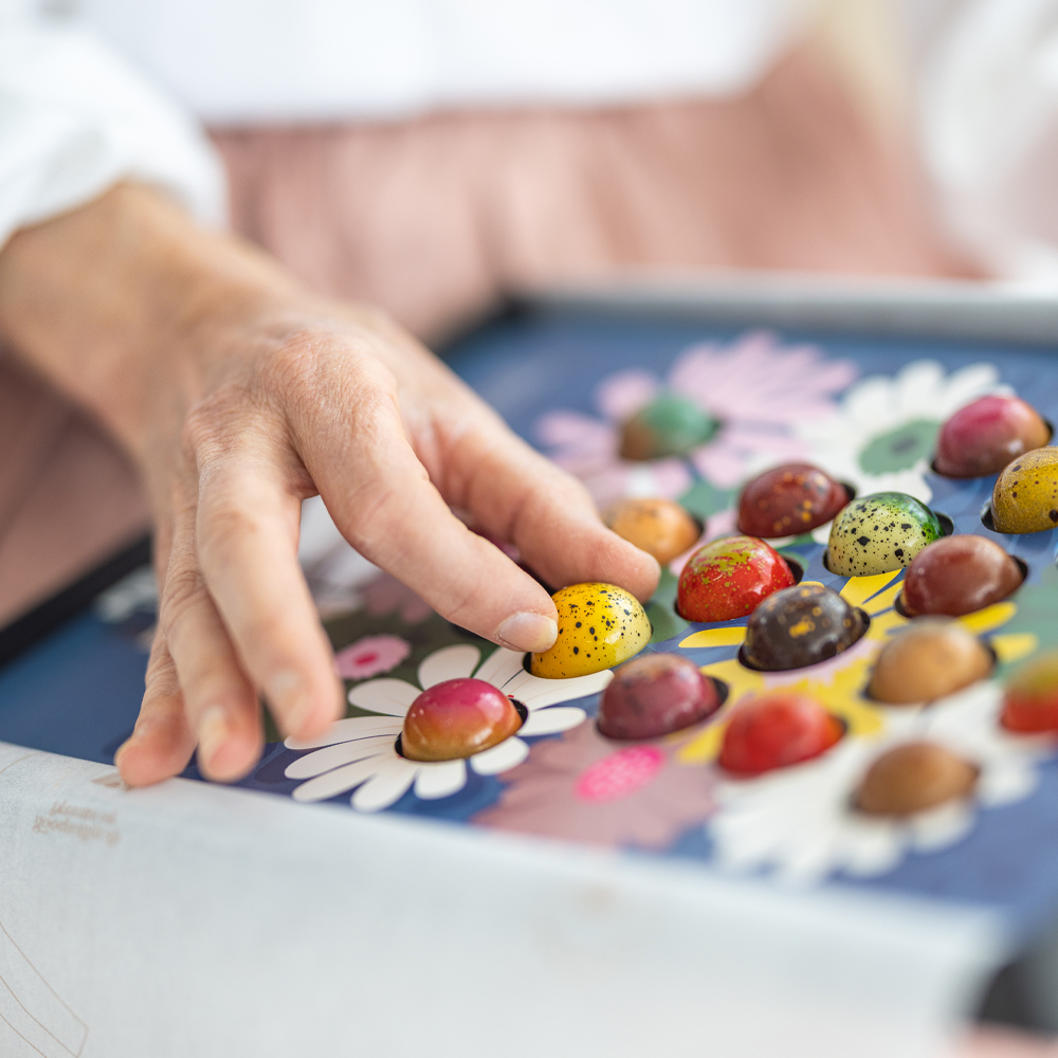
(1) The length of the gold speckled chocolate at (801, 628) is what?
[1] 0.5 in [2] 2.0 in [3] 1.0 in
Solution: 3
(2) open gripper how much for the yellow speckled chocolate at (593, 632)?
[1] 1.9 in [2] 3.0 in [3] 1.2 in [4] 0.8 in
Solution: 4
